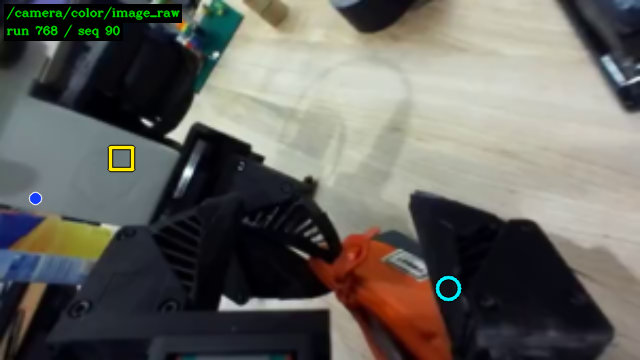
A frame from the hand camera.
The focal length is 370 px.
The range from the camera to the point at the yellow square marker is 0.215 metres.
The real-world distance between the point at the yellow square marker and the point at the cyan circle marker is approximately 0.196 metres.
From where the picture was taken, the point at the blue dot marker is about 0.188 metres away.
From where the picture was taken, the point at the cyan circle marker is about 0.102 metres away.
